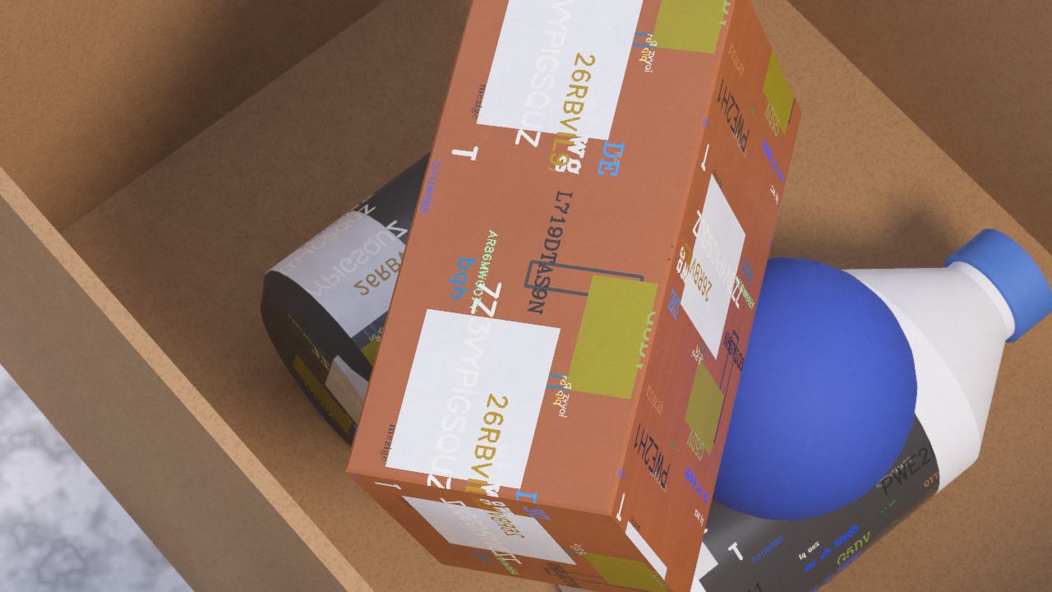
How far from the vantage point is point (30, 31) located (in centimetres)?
85.1

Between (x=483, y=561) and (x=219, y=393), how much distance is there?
0.177 meters

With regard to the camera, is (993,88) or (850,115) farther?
(850,115)

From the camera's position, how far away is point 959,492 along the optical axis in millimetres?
901

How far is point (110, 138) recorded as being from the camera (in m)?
0.922

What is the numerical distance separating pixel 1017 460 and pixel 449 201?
0.811 ft

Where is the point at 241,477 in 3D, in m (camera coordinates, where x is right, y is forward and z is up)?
(-0.065, 0.731, -0.042)

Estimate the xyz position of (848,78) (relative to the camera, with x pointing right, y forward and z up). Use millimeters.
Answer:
(97, 962, 66)

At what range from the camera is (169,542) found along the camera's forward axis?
0.875 meters

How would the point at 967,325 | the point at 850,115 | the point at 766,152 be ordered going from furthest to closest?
the point at 850,115
the point at 967,325
the point at 766,152

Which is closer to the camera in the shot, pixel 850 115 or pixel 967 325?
pixel 967 325

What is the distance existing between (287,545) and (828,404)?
0.138 m

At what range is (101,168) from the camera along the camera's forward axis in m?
0.931

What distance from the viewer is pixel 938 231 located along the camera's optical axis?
93.8 centimetres

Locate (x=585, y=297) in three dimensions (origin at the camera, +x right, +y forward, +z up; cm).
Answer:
(1.3, 70.9, 0.0)

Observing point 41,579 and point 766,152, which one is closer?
point 766,152

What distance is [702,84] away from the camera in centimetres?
72.0

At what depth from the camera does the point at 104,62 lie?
0.889 meters

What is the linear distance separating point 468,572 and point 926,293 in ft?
0.492

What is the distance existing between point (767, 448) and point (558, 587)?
0.432 ft

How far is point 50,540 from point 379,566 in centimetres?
9.4

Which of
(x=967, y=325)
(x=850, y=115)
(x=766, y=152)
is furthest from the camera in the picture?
(x=850, y=115)

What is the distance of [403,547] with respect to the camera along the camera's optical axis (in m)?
0.896
